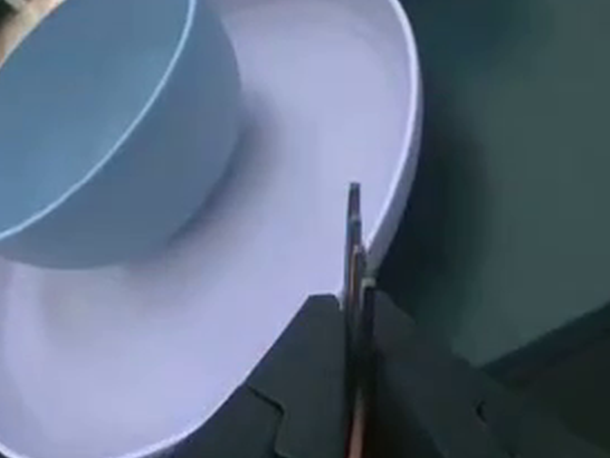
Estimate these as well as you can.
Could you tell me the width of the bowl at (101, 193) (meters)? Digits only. 0.121
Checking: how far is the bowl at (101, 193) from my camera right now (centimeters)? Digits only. 25.3
